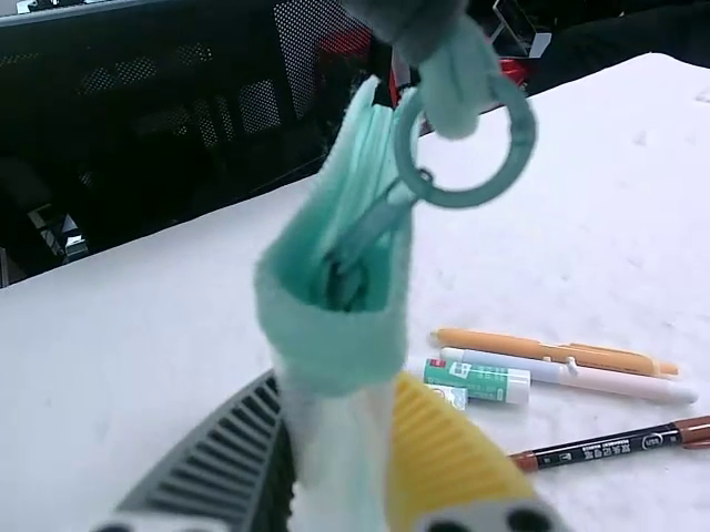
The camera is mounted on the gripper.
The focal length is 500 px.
Say the depth of the point at x=620, y=418. I need it in centimetres.
about 27.1 centimetres
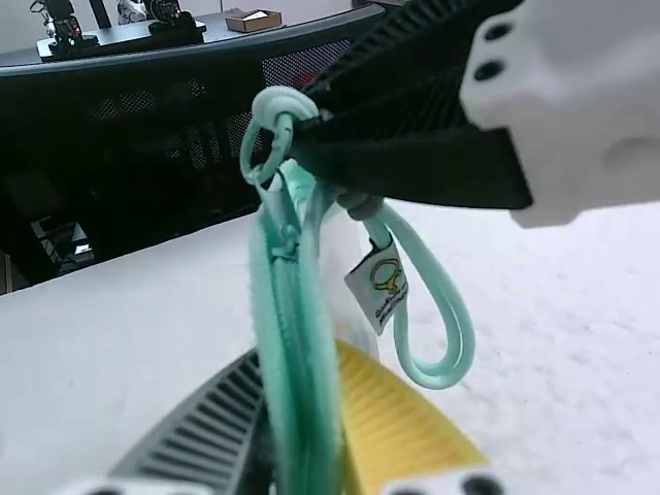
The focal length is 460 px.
Say the depth of the point at x=69, y=157. I need it in centimetres.
about 55.0 centimetres
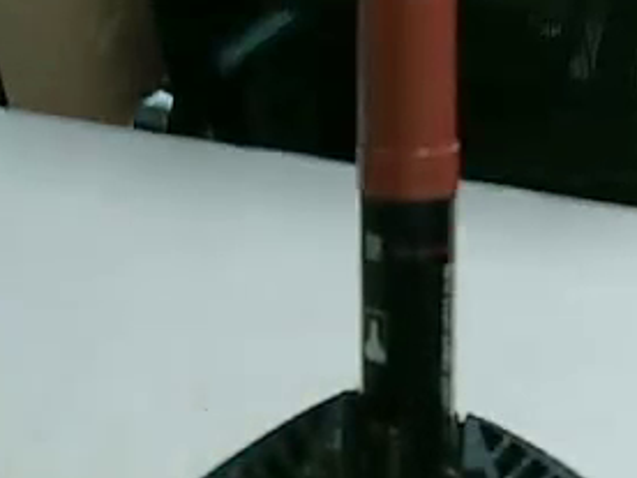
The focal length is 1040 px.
Say the depth of the point at x=414, y=262. I need it in centimetres.
about 12.2 centimetres
